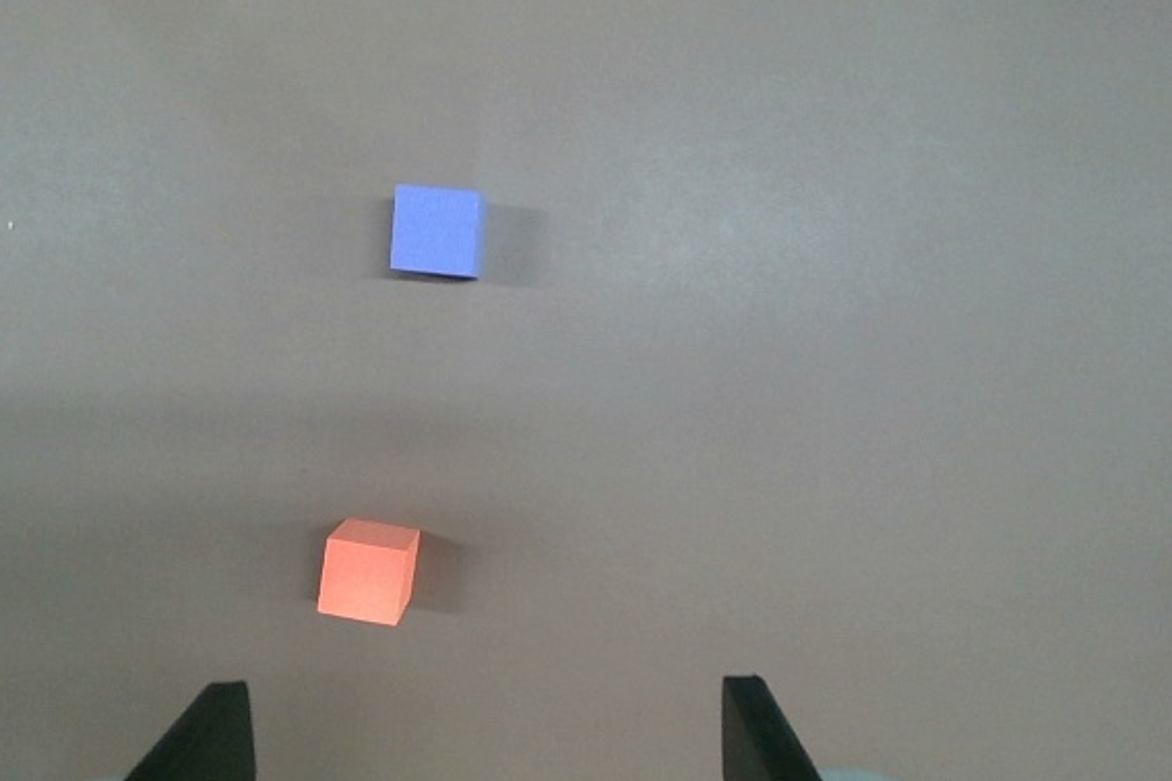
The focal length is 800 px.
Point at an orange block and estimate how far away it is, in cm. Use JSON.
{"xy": [366, 554], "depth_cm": 60.7}
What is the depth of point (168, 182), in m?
0.631
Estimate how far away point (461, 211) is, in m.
0.573
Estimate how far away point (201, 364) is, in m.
0.650
